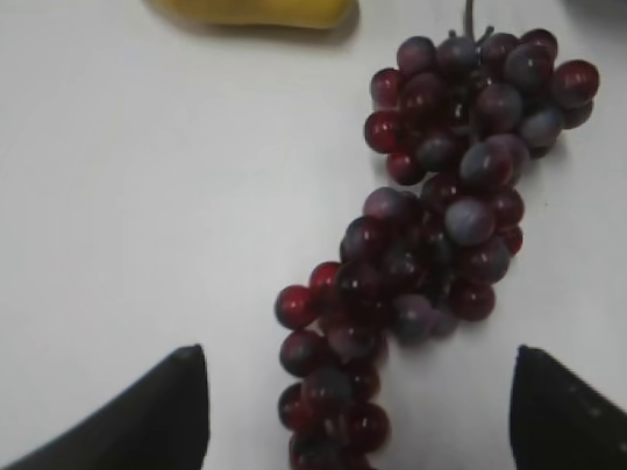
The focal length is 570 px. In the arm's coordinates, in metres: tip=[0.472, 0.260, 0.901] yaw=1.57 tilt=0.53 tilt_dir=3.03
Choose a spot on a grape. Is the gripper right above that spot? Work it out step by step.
Grape: pixel (469, 219)
Where the gripper would land: (333, 356)
Offset right in the picture ≈ 0.055 m
Offset up in the picture ≈ 0.056 m
Picture right, in the arm's axes = (cos(yaw), sin(yaw)) = (cos(1.57), sin(1.57)) = (0.001, 1.000)
Picture up, in the arm's axes = (-sin(yaw), cos(yaw)) = (-1.000, 0.001)
Move = offset right * picture right + offset up * picture up = 0.055 * (0.001, 1.000) + 0.056 * (-1.000, 0.001) = (-0.056, 0.055) m
Goal = tip + move = (0.472, 0.260) + (-0.056, 0.055) = (0.416, 0.315) m
Length of the move = sqrt((-0.056)^2 + 0.055^2) = 0.078 m
Lined up (within 0.02 m)? 0.078 >= 0.02, so no
